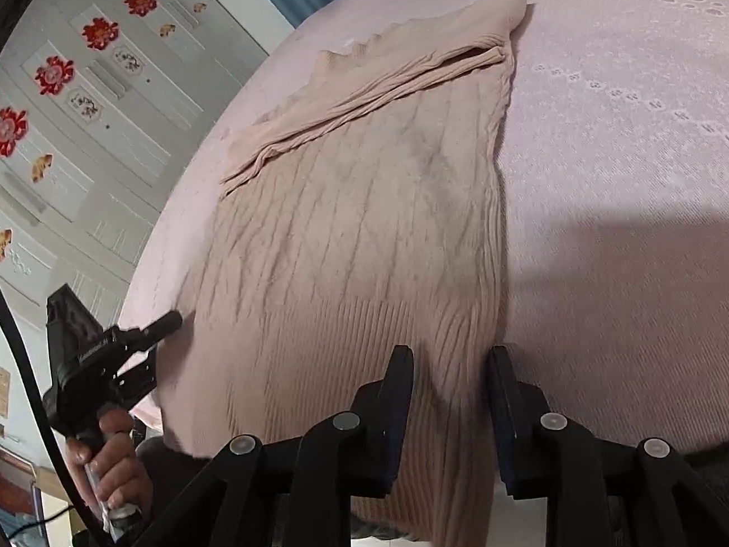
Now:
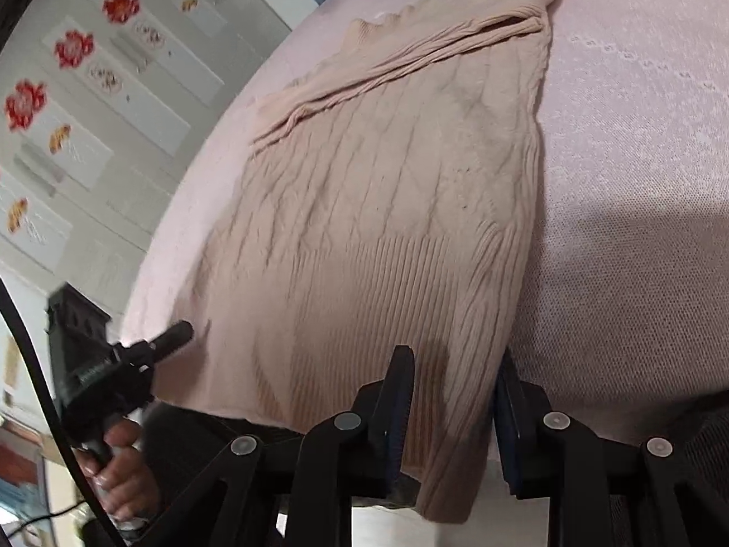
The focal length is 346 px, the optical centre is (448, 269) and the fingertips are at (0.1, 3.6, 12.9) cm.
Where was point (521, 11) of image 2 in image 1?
[483, 41]
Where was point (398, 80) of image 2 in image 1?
[361, 119]
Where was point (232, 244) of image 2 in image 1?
[204, 291]
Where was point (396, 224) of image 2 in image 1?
[356, 285]
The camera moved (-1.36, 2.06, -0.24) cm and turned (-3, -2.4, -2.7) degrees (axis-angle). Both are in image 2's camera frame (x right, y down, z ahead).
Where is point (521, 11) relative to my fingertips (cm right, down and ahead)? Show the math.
In image 1: (483, 41)
Lens distortion: too large to triangulate
Depth ≈ 21.0 cm
Right of the camera ≈ 5.7 cm
Down from the camera ≈ -20.2 cm
Offset = (right, down, depth) - fingertips = (5.7, -20.2, 21.0) - (0.1, 3.6, 12.9) = (5.6, -23.8, 8.1) cm
Between the fingers? no
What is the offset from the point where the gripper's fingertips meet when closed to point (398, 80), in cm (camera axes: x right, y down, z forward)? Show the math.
In image 1: (361, 119)
Lens distortion: too large to triangulate
Depth ≈ 27.0 cm
Right of the camera ≈ -4.4 cm
Down from the camera ≈ -16.7 cm
Offset = (right, down, depth) - fingertips = (-4.4, -16.7, 27.0) - (0.1, 3.6, 12.9) = (-4.5, -20.3, 14.1) cm
Between the fingers? no
